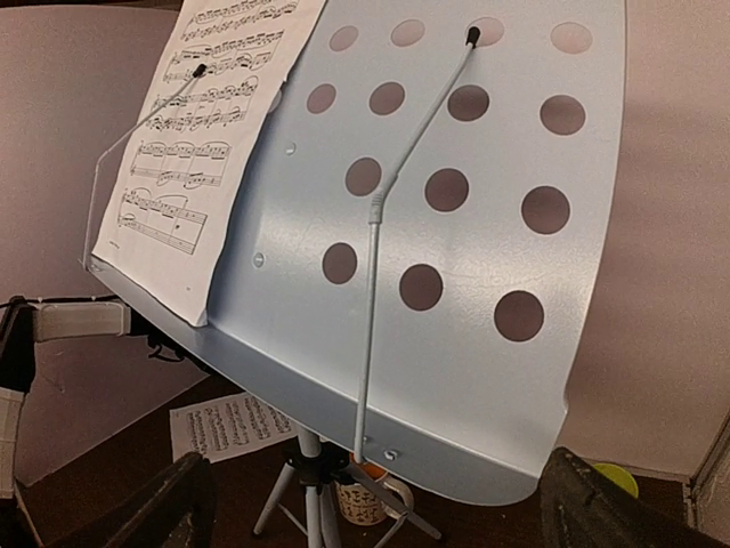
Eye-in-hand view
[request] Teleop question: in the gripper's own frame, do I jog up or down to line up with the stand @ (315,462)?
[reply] For pointing at the stand @ (315,462), the required vertical shift in the end effector's frame is down.
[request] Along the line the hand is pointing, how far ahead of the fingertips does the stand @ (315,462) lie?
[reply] Still 0.156 m.
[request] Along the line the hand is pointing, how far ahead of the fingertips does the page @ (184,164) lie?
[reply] Still 0.202 m.
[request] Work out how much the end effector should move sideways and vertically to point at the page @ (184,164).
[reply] I'd say 0.139 m to the left and 0.056 m up.
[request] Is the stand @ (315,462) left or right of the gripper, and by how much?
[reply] Around 0.051 m to the left.
